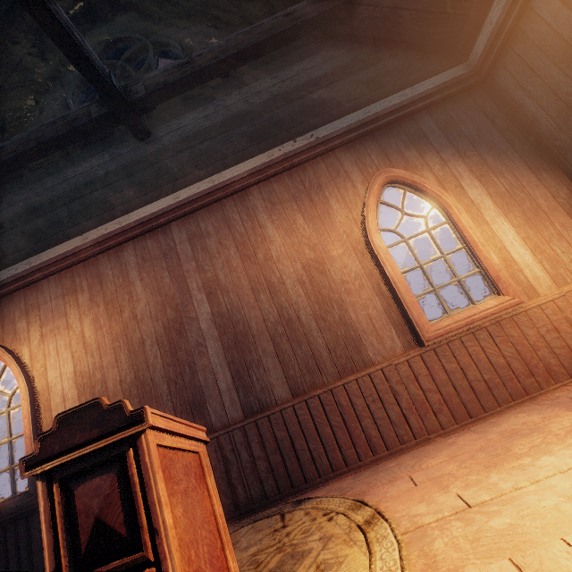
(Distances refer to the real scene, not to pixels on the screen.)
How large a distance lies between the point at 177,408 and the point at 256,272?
194cm

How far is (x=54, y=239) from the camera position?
448 centimetres

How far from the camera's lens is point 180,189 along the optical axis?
4.38m

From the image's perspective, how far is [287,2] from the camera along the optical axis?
4.45 metres

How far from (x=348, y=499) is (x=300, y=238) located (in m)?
2.83

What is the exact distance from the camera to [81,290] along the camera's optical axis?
4.12 meters

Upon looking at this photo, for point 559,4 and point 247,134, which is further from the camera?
point 247,134

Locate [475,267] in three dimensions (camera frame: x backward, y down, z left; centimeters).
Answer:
(-348, -22, -230)

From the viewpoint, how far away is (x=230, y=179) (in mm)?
4129

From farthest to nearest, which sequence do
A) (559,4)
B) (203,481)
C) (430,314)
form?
(430,314) > (559,4) > (203,481)

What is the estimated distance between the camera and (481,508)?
1.67 meters

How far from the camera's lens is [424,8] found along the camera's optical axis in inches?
153

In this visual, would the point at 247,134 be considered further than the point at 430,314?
No

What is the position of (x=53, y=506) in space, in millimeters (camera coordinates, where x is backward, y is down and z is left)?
(-1375, 1059, 1119)

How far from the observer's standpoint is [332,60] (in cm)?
460

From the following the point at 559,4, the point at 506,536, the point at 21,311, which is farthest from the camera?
the point at 21,311

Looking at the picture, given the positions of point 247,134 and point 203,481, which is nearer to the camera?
point 203,481

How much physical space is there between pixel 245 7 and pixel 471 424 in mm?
6829

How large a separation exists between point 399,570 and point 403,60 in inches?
230

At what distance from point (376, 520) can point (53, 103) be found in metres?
7.82

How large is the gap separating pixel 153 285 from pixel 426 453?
12.3ft

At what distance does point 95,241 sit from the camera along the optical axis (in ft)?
13.8

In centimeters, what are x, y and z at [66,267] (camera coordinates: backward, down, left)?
(-422, -27, 324)
